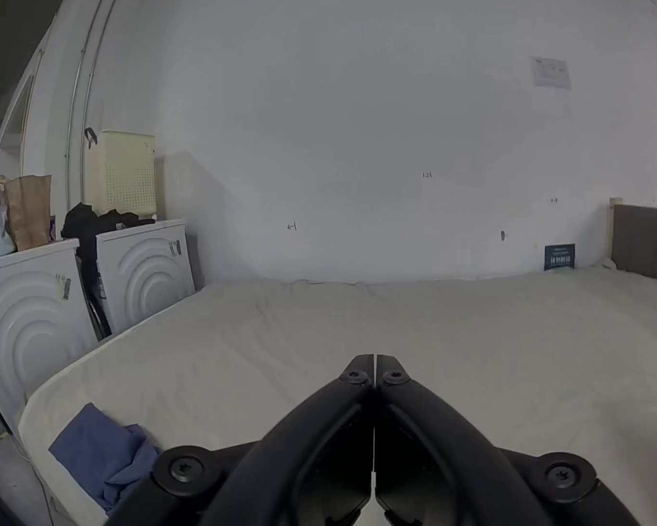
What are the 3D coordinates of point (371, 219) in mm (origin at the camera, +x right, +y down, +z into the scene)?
(190, -195, 1204)

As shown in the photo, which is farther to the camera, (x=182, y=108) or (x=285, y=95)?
(x=182, y=108)

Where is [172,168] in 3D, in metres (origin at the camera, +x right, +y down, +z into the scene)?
(-0.982, -0.541, 1.480)

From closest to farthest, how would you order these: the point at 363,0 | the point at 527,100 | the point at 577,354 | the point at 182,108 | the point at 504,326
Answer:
the point at 577,354, the point at 504,326, the point at 527,100, the point at 363,0, the point at 182,108

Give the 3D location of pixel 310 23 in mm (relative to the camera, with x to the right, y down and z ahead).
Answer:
(-152, -1199, 1044)

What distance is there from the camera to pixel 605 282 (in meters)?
0.676

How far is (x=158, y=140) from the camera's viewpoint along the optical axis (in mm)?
1478

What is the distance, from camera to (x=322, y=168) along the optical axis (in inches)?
47.79

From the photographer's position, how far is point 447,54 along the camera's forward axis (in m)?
0.913

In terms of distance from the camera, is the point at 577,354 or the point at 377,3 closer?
the point at 577,354

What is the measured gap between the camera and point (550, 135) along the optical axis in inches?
33.98

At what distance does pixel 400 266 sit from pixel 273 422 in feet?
3.027

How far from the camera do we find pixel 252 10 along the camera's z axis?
1102 millimetres

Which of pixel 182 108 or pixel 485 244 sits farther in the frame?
pixel 182 108

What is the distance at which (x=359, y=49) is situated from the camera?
1.022m

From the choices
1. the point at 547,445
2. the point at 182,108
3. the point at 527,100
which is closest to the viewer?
the point at 547,445

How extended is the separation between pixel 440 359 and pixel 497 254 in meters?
0.759

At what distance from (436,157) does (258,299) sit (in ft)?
3.110

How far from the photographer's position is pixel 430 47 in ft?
3.042

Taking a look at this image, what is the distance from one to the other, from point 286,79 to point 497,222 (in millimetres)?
1228

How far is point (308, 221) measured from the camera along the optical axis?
4.242 feet

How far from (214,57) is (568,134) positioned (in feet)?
6.401

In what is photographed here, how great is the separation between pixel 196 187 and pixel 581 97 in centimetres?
211.1
